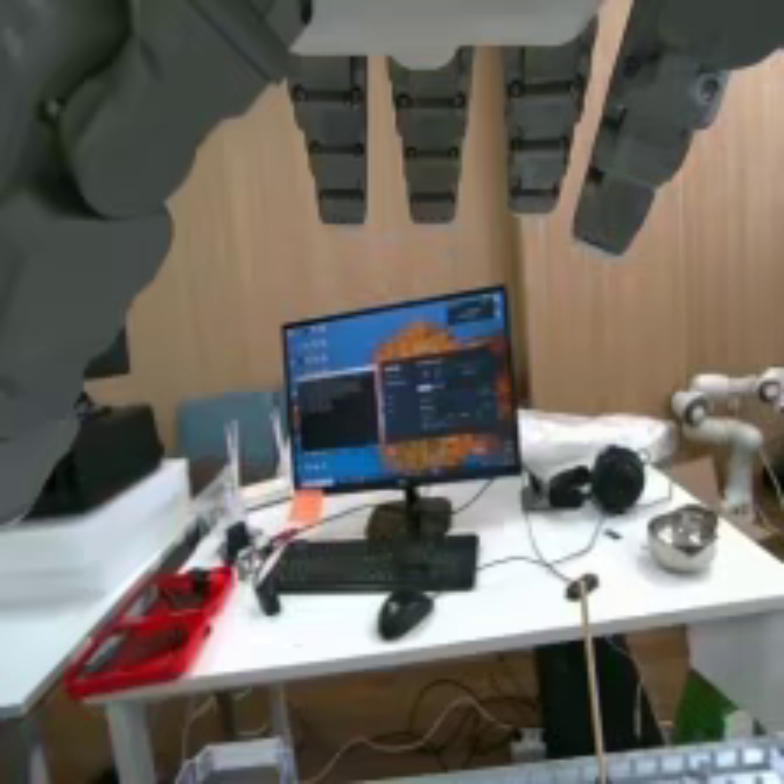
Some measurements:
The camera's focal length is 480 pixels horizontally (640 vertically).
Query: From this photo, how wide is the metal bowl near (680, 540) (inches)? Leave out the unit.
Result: 4.4
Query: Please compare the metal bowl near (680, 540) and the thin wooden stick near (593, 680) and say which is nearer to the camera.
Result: thin wooden stick
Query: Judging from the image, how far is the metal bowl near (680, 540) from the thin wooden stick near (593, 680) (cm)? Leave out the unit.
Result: 55.1
